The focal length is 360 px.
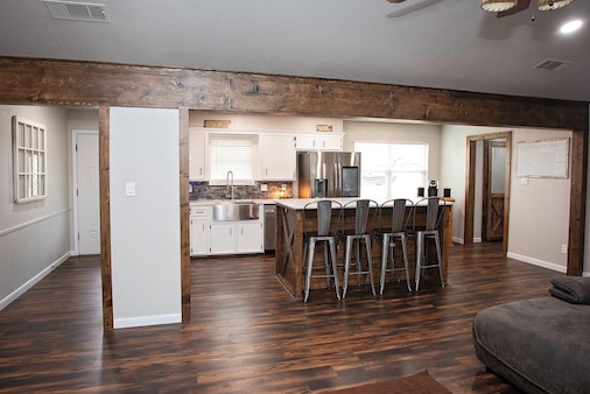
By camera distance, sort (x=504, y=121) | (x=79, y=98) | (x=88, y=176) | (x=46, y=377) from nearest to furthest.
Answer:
(x=46, y=377) → (x=79, y=98) → (x=504, y=121) → (x=88, y=176)

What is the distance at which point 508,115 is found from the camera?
4.61 metres

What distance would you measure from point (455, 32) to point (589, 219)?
12.2 feet

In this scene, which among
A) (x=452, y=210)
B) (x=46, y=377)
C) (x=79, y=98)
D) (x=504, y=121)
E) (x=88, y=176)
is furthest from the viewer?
(x=452, y=210)

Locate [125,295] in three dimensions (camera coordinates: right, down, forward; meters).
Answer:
(-1.56, 0.90, 3.32)

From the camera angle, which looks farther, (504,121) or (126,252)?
(504,121)

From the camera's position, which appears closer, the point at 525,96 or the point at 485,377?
the point at 485,377

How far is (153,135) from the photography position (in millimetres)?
3260

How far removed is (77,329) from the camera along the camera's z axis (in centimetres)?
328

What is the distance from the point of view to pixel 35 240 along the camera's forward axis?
456 centimetres

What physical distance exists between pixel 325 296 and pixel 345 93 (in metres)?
2.27

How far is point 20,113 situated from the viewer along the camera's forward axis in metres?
4.07

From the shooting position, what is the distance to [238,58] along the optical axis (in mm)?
3192

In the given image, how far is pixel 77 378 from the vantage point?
2.53m

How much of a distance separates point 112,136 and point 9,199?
1.72 metres

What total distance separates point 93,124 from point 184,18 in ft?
13.2

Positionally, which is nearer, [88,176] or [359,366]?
[359,366]

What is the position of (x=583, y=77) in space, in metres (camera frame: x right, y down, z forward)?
(3.41, -1.42, 4.29)

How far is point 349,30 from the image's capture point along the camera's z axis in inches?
117

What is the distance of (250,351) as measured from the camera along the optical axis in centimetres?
292

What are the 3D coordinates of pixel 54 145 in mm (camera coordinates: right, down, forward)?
(-3537, -766, 5184)

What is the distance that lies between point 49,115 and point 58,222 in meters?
1.59

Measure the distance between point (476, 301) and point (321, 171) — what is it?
321 centimetres
